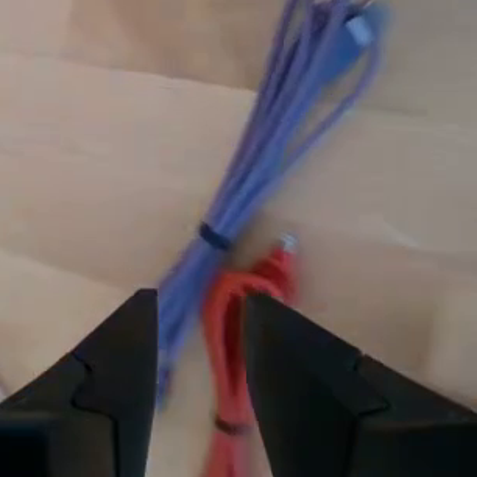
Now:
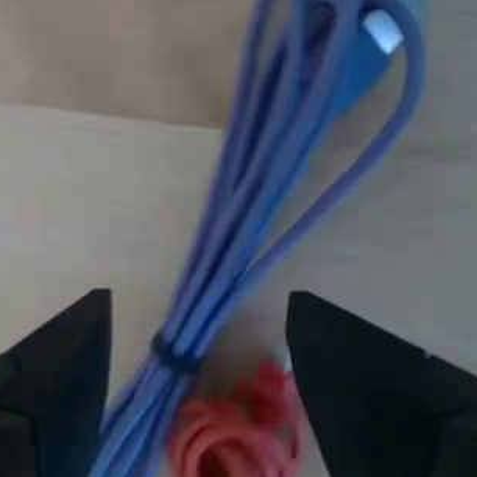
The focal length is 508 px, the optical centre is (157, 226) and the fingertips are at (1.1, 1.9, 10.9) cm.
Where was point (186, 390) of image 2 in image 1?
[219, 260]
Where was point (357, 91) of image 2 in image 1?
[340, 67]
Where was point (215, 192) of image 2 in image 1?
[247, 132]
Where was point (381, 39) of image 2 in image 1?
[357, 35]
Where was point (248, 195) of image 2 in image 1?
[268, 134]
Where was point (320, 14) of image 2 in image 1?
[320, 18]
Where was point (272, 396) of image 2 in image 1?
[278, 267]
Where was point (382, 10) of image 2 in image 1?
[359, 17]
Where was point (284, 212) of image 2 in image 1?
[288, 146]
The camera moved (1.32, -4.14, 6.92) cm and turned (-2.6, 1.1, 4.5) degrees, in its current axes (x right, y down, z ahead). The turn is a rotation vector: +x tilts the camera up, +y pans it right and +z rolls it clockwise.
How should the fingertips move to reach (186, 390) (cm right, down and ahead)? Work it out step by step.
Match in image 1: (219, 260)
Lens distortion: small
Corrected for the turn = (219, 260) rotated by (2.6, -1.1, -4.5) degrees = (211, 232)
Shift in y = 232 - 390 = -158 px
Pixels from centre = 232 - 226 = 6 px
Depth = (focal length × move down - pixels from centre × move ahead) / shift = (508 × (-4.14) - 6 × 6.92) / (-158) = (-2103.12 - 41.52) / (-158) = -2144.64 / (-158) = 13.6 cm
Right of the camera = (x - centre x) × depth / focal length = (186 - 157) × 13.6 / 508 = 0.8 cm
Down from the camera = (y - centre y) × depth / focal length = (390 - 226) × 13.6 / 508 = 4.4 cm
From the fingertips = (right, down, depth) - fingertips = (0.8, 4.4, 13.6) - (1.1, 1.9, 10.9) = (-0.3, 2.5, 2.7) cm
Is that point where the fingertips would close? no
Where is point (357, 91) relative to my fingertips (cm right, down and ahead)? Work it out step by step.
Match in image 1: (340, 67)
Lens distortion: small
Corrected for the turn = (340, 67) rotated by (2.6, -1.1, -4.5) degrees = (318, 29)
Shift in y = 29 - 91 = -62 px
Pixels from centre = 29 - 226 = -197 px
Depth = (focal length × move down - pixels from centre × move ahead) / shift = (508 × (-4.14) - (-197) × 6.92) / (-62) = (-2103.12 - (-1363.24)) / (-62) = -739.88 / (-62) = 11.9 cm
Right of the camera = (x - centre x) × depth / focal length = (357 - 157) × 11.9 / 508 = 4.7 cm
Down from the camera = (y - centre y) × depth / focal length = (91 - 226) × 11.9 / 508 = -3.2 cm
From the fingertips = (right, down, depth) - fingertips = (4.7, -3.2, 11.9) - (1.1, 1.9, 10.9) = (3.6, -5.1, 1.0) cm
Is that point where the fingertips would close? no
